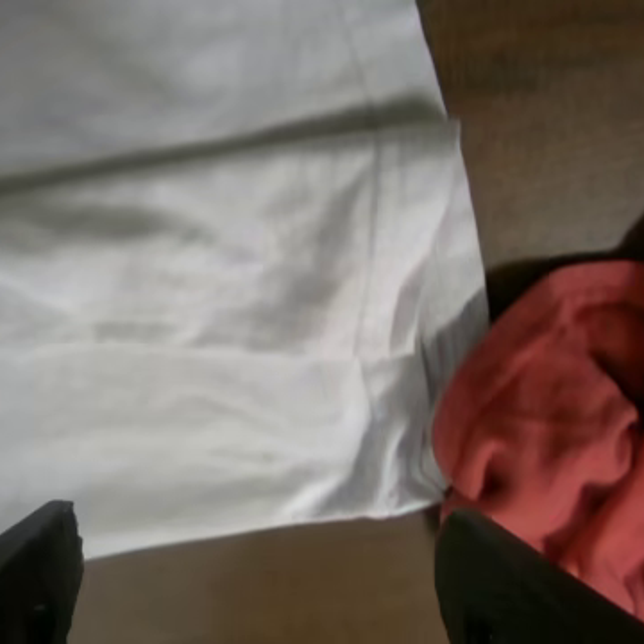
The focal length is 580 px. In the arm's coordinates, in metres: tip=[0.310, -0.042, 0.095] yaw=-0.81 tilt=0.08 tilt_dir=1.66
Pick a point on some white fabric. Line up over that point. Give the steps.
White fabric: pixel (86, 240)
Where the gripper would land: (280, 307)
Gap right in the image ≈ -0.064 m
Gap up in the image ≈ 0.021 m
Image right, in the arm's axes = (cos(yaw), sin(yaw)) = (cos(-0.81), sin(-0.81)) = (0.689, -0.724)
Image up, in the arm's axes = (-sin(yaw), cos(yaw)) = (0.724, 0.689)
Move = gap right * image right + gap up * image up = -0.064 * (0.689, -0.724) + 0.021 * (0.724, 0.689) = (-0.029, 0.061) m
Target = tip + move = (0.310, -0.042) + (-0.029, 0.061) = (0.281, 0.019) m
Distance to move = sqrt((-0.029)^2 + 0.061^2) = 0.068 m
Lined up before moving (within 0.02 m)? 0.068 >= 0.02, so no
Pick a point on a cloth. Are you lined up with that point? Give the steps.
Cloth: pixel (634, 423)
Where the gripper would land: (280, 307)
Gap right in the image ≈ 0.109 m
Gap up in the image ≈ -0.026 m
Image right, in the arm's axes = (cos(yaw), sin(yaw)) = (cos(-0.81), sin(-0.81)) = (0.689, -0.724)
Image up, in the arm's axes = (-sin(yaw), cos(yaw)) = (0.724, 0.689)
Move = gap right * image right + gap up * image up = 0.109 * (0.689, -0.724) + (-0.026) * (0.724, 0.689) = (0.056, -0.097) m
Target = tip + move = (0.310, -0.042) + (0.056, -0.097) = (0.366, -0.139) m
Distance to move = sqrt(0.056^2 + (-0.097)^2) = 0.112 m
Lined up (within 0.02 m)? 0.112 >= 0.02, so no
